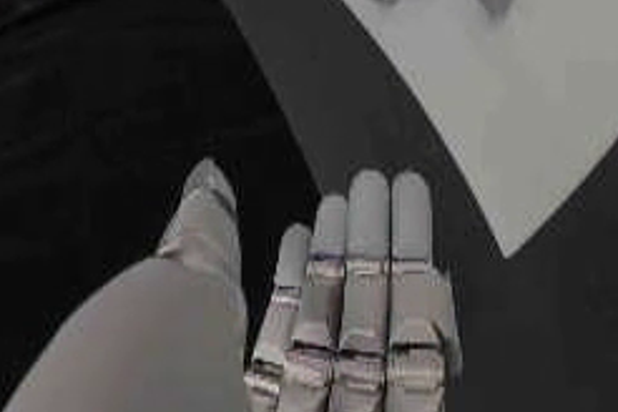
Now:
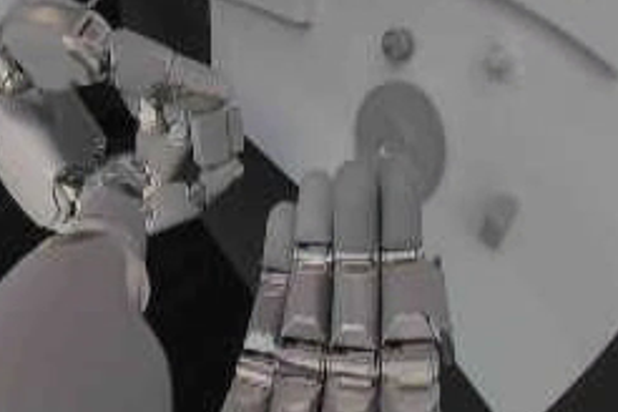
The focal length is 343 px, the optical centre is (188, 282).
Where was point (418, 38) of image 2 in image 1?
out of view
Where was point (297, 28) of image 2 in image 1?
out of view
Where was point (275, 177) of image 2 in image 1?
out of view
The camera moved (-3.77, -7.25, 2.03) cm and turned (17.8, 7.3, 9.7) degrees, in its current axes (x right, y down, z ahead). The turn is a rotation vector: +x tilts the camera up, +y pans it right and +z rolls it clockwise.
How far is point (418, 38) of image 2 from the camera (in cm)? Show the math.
Match in image 1: out of view, so can't triangulate
Depth ≈ 14.0 cm
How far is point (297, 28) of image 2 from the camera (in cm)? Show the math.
Match in image 1: out of view, so can't triangulate
Depth ≈ 22.0 cm
